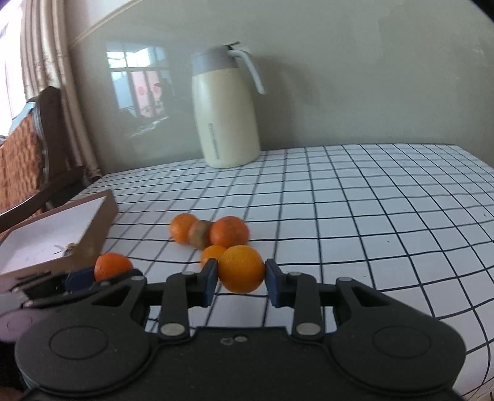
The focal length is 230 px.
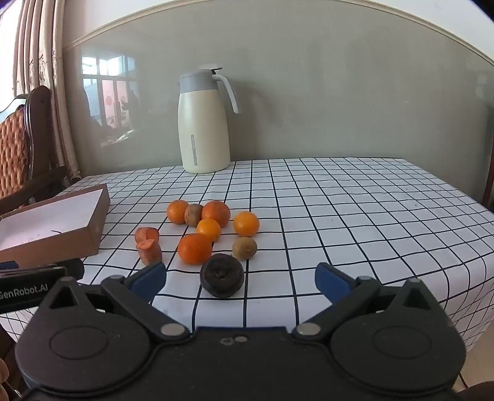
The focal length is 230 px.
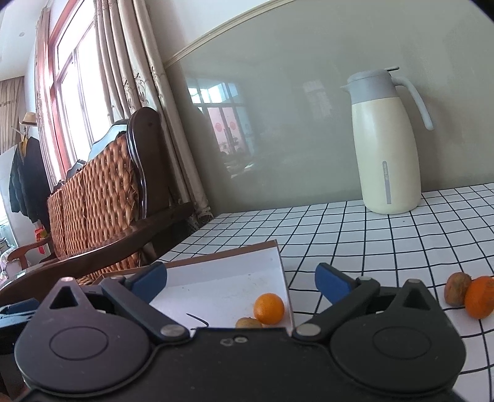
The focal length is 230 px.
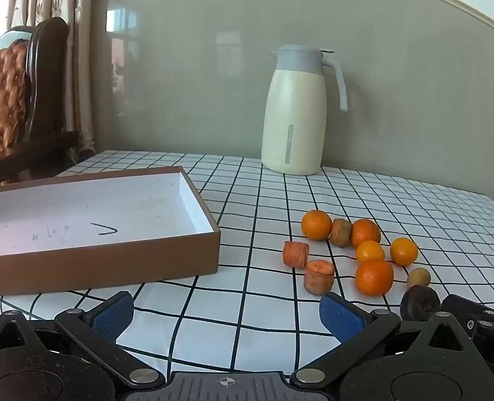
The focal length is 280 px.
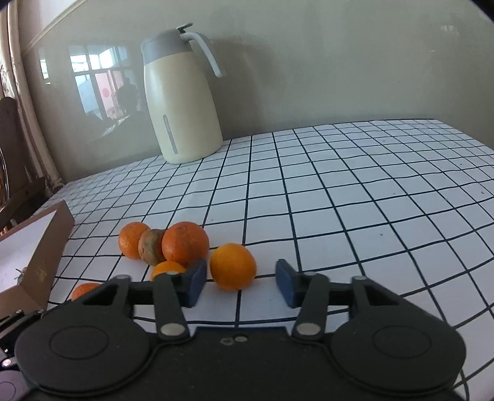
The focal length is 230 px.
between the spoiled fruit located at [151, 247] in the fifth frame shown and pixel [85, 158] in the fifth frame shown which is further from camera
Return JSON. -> {"result": "pixel [85, 158] in the fifth frame shown"}
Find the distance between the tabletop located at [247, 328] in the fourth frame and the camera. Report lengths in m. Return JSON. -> {"result_m": 0.207}
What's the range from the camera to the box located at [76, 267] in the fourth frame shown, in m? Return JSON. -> {"result_m": 0.212}
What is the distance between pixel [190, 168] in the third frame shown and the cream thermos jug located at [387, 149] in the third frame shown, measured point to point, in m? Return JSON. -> {"result_m": 0.565}
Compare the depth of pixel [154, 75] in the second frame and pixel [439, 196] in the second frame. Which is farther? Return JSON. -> {"result": "pixel [154, 75] in the second frame"}
